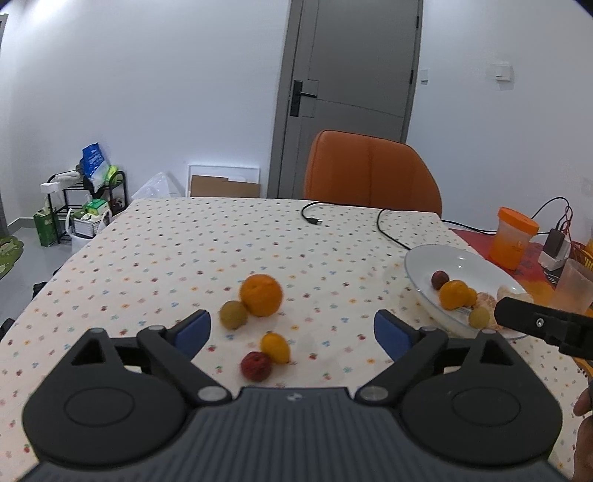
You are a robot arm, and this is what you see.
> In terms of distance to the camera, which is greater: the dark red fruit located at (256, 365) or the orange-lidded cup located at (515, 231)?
The orange-lidded cup
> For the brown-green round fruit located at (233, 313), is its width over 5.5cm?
Nope
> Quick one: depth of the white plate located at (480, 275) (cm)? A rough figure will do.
Approx. 35cm
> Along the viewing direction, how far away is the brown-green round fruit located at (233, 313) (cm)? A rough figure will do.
Approx. 24cm
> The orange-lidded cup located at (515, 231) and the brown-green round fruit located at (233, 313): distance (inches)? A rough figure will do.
Approx. 20in
